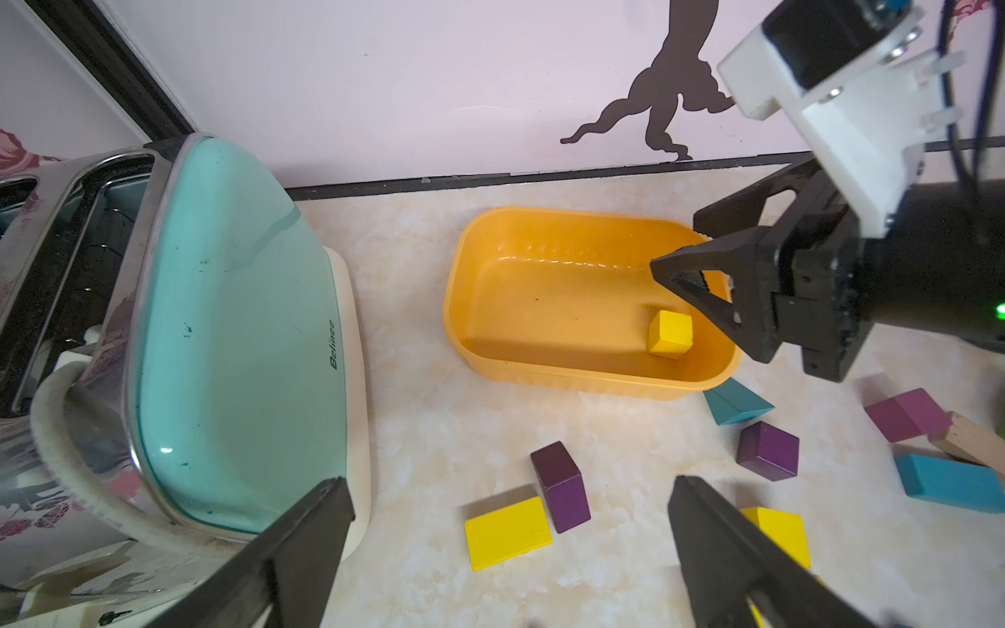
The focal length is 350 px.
If this photo were printed on thin paper and held up to a light, would the yellow cube at (671, 334) look to the left or right of the yellow block at (511, 530) when seen from the back?
A. left
B. right

A.

In the camera image, is it false that the yellow block at (511, 530) isn't on the yellow cube at (671, 334)'s right?
A. yes
B. no

B.

